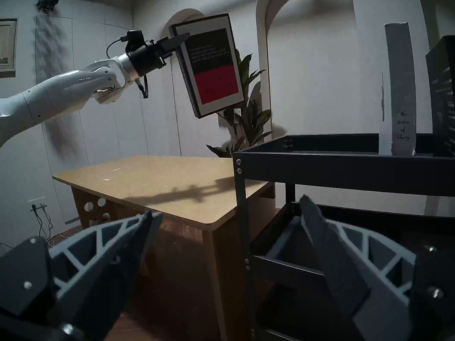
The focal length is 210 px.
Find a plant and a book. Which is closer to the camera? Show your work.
Plant: at (252, 119), depth ≈ 188.1 cm
Book: at (208, 63), depth ≈ 59.0 cm
Comparison: 59.0 < 188.1
Closer to the camera: book
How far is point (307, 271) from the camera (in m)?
0.423
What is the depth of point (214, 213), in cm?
47.4
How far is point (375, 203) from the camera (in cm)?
161.0
